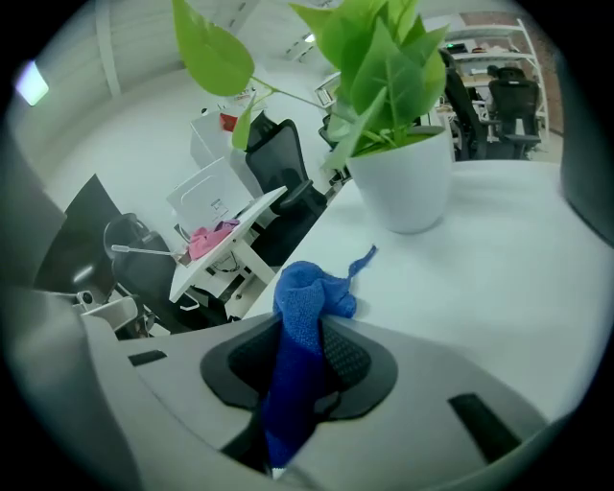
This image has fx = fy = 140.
From where the picture was taken, the cloth at pixel (307, 296) is about 10.3 centimetres away.
From the viewpoint of this photo, the surface at (183, 154) is 111.1 centimetres away.
Seen from the camera, the surface at (341, 178) lies at a depth of 263.0 centimetres.
The surface at (318, 142) lies at roughly 229.6 centimetres from the camera.
Comparing the surface at (211, 137) and the surface at (416, 248), the smaller distance from the camera belongs to the surface at (416, 248).
The surface at (330, 191) is at a depth of 244.1 centimetres.
The depth of the surface at (328, 294) is 11.1 centimetres.
The direct distance between the cloth at pixel (307, 296) and the surface at (183, 154) works out to 188.6 centimetres.
